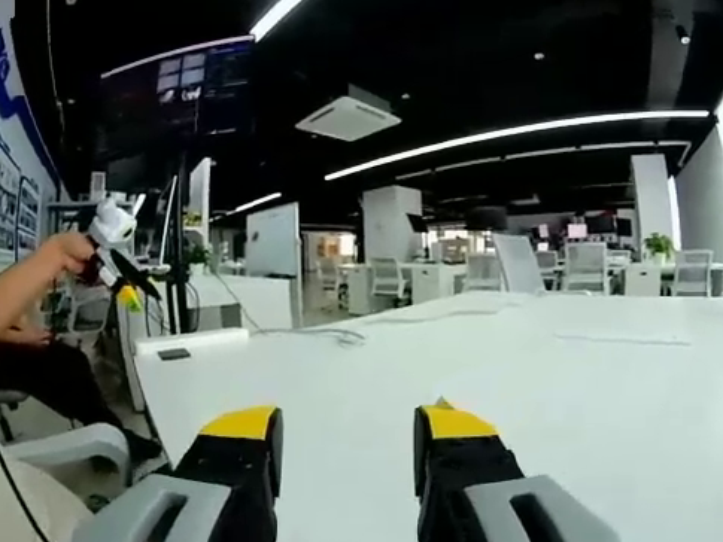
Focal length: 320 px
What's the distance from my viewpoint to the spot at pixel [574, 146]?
13 feet.
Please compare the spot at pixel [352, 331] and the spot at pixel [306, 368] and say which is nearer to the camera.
The spot at pixel [306, 368].
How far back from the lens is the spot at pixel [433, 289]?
12 feet.
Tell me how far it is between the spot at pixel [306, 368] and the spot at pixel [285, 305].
6 feet.
